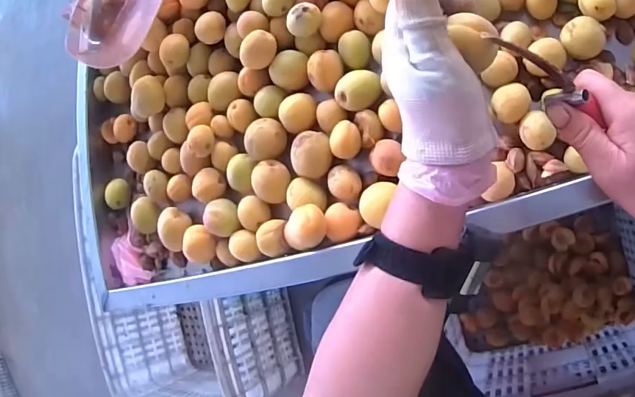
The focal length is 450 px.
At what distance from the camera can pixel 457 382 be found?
1.329 ft

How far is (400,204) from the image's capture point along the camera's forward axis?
29.2 cm

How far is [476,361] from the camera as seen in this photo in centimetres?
73.0

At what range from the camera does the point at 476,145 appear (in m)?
0.26

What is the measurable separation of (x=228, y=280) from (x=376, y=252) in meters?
0.21

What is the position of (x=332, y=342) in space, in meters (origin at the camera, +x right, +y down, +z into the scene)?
(0.005, 0.099, 0.304)

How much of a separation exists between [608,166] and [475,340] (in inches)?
24.21

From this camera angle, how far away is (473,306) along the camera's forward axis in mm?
787

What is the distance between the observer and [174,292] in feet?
1.65

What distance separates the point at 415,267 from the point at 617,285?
0.55 m

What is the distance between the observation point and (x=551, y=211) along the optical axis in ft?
1.08

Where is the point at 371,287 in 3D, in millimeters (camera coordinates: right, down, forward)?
(33, 58, 295)

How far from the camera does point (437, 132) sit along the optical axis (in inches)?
10.16

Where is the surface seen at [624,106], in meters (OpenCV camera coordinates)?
(0.186, -0.054, 0.227)

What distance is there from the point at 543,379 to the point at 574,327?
154 mm

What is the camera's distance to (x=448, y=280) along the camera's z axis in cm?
30.2

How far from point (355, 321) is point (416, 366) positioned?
5.9 centimetres
